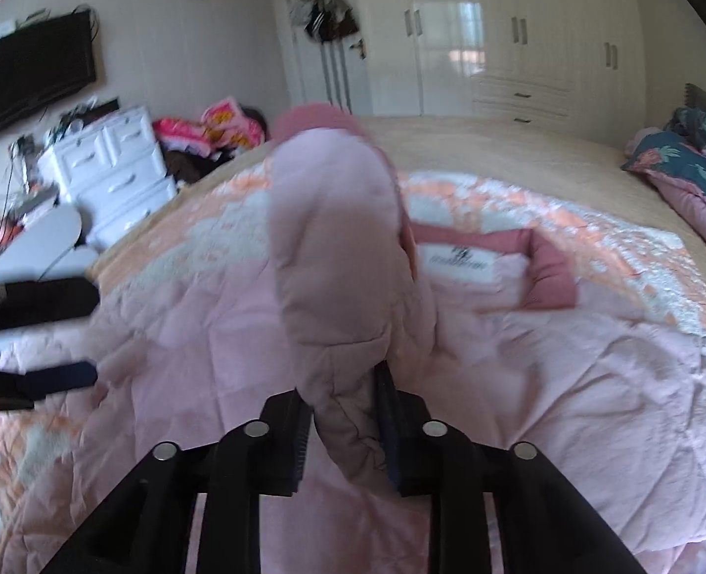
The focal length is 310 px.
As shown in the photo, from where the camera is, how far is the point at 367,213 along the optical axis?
10.3cm

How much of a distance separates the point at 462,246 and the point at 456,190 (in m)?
0.196

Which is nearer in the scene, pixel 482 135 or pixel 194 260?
pixel 194 260

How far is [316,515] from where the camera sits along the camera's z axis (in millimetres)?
126

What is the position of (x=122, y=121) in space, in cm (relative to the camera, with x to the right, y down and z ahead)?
(-102.2, -75.7, 91.2)

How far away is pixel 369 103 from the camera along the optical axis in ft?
8.286

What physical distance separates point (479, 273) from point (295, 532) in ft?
0.823

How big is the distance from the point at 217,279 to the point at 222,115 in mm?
2005

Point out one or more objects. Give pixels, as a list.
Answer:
- wall TV [29,85]

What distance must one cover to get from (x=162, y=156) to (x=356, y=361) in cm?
159.7

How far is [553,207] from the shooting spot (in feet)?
1.249

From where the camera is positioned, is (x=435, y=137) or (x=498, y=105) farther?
(x=498, y=105)

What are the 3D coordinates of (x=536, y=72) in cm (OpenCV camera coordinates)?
(136.3, -158.8, 150.5)

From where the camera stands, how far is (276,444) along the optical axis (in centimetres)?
7.2

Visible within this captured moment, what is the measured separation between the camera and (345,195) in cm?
10.2

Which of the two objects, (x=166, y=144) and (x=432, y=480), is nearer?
(x=432, y=480)

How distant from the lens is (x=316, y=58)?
2380mm

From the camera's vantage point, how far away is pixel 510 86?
5.442 feet
